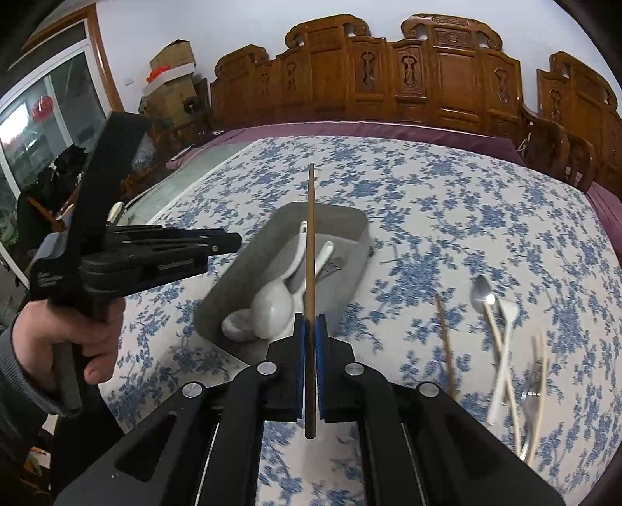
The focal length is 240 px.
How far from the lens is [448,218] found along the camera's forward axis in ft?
1.04

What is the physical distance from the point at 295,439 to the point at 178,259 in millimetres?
174

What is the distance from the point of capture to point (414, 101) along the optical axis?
90.7cm

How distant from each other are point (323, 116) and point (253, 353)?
1361mm

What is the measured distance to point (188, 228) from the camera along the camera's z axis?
44.2cm

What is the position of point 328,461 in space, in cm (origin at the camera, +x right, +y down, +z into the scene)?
(1.6, 16.6, 14.9)

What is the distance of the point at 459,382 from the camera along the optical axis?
16.9 cm

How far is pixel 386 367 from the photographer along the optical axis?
0.653ft

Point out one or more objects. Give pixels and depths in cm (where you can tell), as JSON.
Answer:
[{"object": "grey tray", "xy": [360, 249], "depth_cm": 25.1}, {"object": "metal spoon", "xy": [480, 290], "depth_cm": 21.2}, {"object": "white plastic spoon", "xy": [505, 335], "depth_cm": 17.2}, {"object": "metal fork", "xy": [531, 401]}, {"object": "blue-flowered tablecloth", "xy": [447, 202], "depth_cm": 34.0}, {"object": "brown wooden chopstick", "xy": [310, 249]}]

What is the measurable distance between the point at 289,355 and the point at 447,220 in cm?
32.6

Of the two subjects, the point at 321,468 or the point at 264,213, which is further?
the point at 264,213

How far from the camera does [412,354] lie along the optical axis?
0.659 ft

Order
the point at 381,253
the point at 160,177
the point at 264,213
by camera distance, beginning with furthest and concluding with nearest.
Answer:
the point at 160,177 > the point at 264,213 > the point at 381,253

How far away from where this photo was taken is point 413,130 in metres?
0.89

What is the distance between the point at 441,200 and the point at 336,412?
38.1 centimetres

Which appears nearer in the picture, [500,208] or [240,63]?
[500,208]

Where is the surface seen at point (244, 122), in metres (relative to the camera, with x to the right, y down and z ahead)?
(-0.479, -1.033, 1.499)

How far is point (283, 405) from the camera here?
6.6 cm
